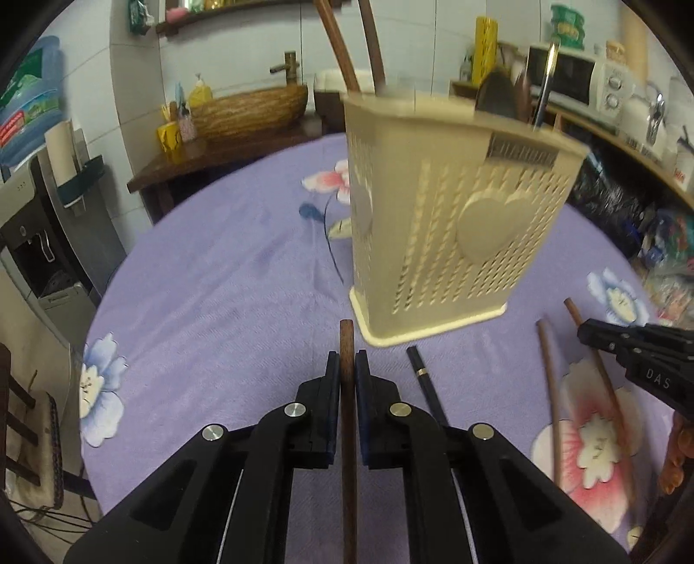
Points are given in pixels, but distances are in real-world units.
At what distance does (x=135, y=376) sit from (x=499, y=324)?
308mm

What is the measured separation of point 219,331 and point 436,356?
16.7cm

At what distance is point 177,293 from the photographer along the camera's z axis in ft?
0.718

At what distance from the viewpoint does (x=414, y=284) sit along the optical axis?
0.491 feet

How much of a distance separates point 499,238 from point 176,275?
28.5cm

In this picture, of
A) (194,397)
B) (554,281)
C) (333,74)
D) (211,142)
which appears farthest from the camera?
(211,142)

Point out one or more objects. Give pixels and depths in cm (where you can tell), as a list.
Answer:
- wooden basin (247, 108): 54.3 cm
- loose brown chopstick (551, 389): 15.2 cm
- purple flowered tablecloth (217, 282): 22.9 cm
- water dispenser (43, 239)
- dark utensil (544, 86)
- beige perforated utensil holder (455, 216): 11.4 cm

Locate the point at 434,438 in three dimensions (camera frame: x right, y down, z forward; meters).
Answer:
(0.023, 0.039, 0.061)

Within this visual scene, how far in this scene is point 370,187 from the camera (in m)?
0.114

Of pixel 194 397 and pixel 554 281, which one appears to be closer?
pixel 194 397

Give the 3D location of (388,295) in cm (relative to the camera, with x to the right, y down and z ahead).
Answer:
(2.3, 0.2, 15.1)

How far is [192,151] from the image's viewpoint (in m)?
0.631

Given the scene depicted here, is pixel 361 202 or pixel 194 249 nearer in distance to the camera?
pixel 361 202

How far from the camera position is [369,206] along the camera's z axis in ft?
0.393

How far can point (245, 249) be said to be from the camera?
0.857ft

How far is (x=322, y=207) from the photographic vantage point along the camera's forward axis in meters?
0.315

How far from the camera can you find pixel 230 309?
0.208 metres
